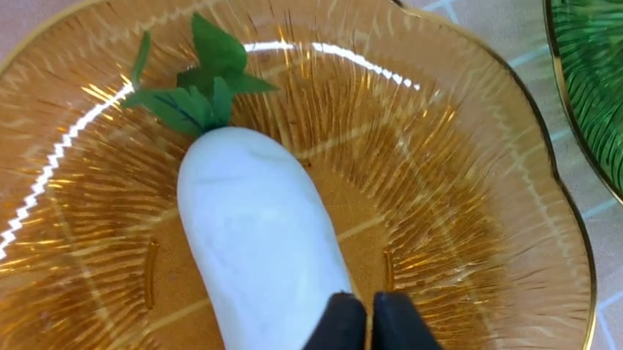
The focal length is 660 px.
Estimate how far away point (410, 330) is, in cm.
9.9
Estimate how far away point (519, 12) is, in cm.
32.1
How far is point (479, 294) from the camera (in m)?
0.288
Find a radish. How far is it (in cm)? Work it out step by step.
Position in the image: (259, 230)
Edge pixels: (184, 228), (310, 178)
Apparent size = √((310 - 184)² + (228 - 178)²) = 136 px
Actual size ≈ 4.9 cm
Depth = focal length × actual size / apparent size = 660 × 4.9 / 136 = 23.8 cm
